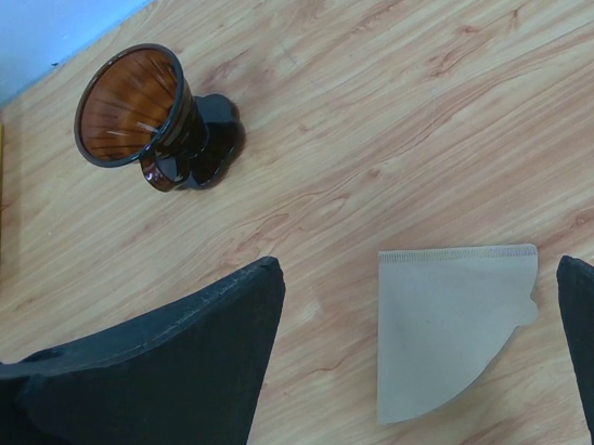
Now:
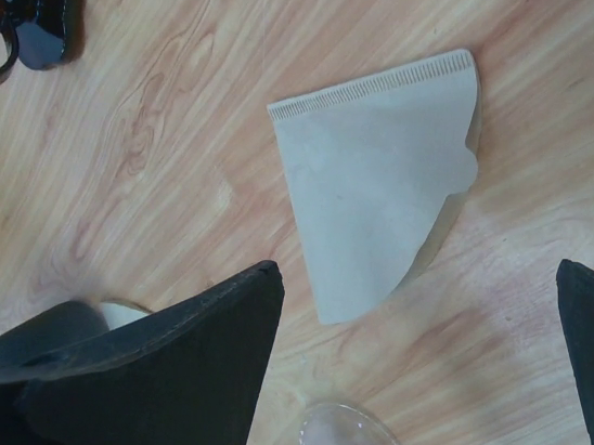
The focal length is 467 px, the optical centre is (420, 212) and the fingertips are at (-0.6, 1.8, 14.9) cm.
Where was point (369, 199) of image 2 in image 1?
[452, 324]
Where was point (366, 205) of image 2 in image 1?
[449, 328]
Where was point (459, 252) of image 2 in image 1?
[507, 373]
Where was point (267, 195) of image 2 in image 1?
[353, 315]
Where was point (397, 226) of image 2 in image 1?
[473, 345]
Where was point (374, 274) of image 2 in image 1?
[438, 383]
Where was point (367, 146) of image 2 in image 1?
[456, 290]
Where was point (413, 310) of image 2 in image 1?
[460, 419]
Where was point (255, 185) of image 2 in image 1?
[343, 306]
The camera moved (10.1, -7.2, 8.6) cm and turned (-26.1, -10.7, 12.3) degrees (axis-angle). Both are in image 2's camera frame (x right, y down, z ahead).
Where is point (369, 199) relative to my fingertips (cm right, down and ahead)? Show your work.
Same point in image 1: (452, 324)
Lens distortion: small
Corrected for the turn = (452, 324) rotated by (26.1, 10.7, -12.3) degrees = (543, 89)
Shift in x = 543 − 369 = 174 px
Pixels from centre = 543 − 420 = 123 px
Depth = (focal length × move right − pixels from centre × move ahead) ÷ shift = (467 × 10.1 − 123 × 8.6) ÷ 174 = (4716.7 − 1057.8) ÷ 174 = 3658.9 ÷ 174 = 21.0 cm
Right of the camera = (x − centre x) × depth ÷ focal length = (369 − 420) × 21.0 ÷ 467 = -2.3 cm
Down from the camera = (y − centre y) × depth ÷ focal length = (199 − 212) × 21.0 ÷ 467 = -0.6 cm
From the fingertips = (right, down, depth) − fingertips = (-2.3, -0.6, 21.0) − (-0.6, 1.8, 14.9) = (-1.7, -2.4, 6.1) cm
Between the fingers? no
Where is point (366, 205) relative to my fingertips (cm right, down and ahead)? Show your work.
Same point in image 1: (449, 328)
Lens distortion: small
Corrected for the turn = (449, 328) rotated by (26.1, 10.7, -12.3) degrees = (541, 94)
Shift in x = 541 − 366 = 175 px
Pixels from centre = 541 − 420 = 121 px
Depth = (focal length × move right − pixels from centre × move ahead) ÷ shift = (467 × 10.1 − 121 × 8.6) ÷ 175 = (4716.7 − 1040.6) ÷ 175 = 3676.1 ÷ 175 = 21.0 cm
Right of the camera = (x − centre x) × depth ÷ focal length = (366 − 420) × 21.0 ÷ 467 = -2.4 cm
Down from the camera = (y − centre y) × depth ÷ focal length = (205 − 212) × 21.0 ÷ 467 = -0.3 cm
From the fingertips = (right, down, depth) − fingertips = (-2.4, -0.3, 21.0) − (-0.6, 1.8, 14.9) = (-1.8, -2.1, 6.1) cm
Between the fingers? no
